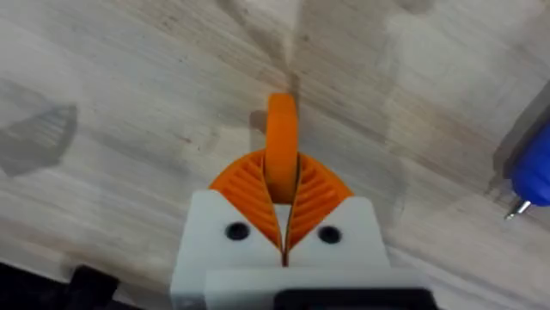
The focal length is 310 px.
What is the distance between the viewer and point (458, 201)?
0.959 ft

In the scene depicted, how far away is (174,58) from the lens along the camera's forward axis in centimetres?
23.5

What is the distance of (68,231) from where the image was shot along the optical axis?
0.314 m

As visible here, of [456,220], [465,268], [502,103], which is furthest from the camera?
[465,268]

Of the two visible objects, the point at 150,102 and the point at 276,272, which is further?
the point at 150,102

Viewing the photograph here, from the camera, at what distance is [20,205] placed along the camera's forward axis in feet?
0.984

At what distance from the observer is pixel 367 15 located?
22.1 cm

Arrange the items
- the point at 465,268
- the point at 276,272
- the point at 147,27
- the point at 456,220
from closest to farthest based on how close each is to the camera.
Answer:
1. the point at 276,272
2. the point at 147,27
3. the point at 456,220
4. the point at 465,268

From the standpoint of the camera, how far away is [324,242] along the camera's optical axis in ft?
0.438

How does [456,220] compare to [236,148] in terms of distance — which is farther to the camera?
[456,220]

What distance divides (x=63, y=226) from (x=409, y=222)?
0.339m

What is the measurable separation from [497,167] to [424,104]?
0.095m

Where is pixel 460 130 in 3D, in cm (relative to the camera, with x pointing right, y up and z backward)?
(15.0, 1.7, -26.0)

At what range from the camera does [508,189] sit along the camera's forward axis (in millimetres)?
286

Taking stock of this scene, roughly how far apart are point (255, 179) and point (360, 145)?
12.6cm

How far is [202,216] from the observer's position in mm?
144

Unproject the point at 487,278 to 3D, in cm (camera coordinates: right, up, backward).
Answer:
(22.5, -13.8, -33.8)

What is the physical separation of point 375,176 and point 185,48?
7.48 inches

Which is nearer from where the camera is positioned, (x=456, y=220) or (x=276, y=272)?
(x=276, y=272)

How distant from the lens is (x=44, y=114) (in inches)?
10.14

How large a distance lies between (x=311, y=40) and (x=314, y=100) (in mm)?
46

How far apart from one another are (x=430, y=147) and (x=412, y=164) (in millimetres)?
20

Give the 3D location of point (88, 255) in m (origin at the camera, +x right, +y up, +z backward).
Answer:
(-0.199, -0.109, -0.328)
